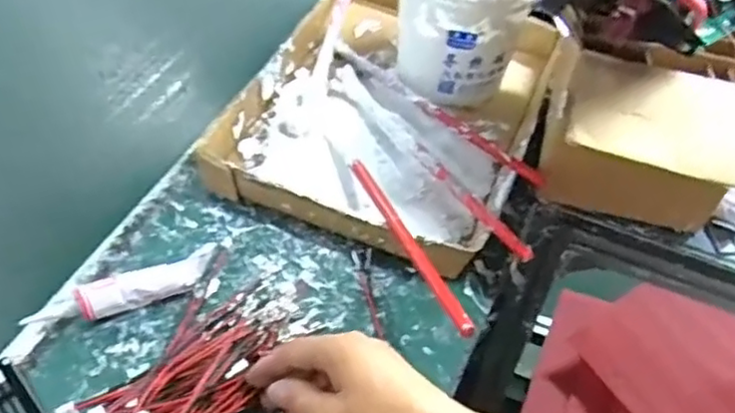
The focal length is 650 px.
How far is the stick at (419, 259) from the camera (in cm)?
45.9
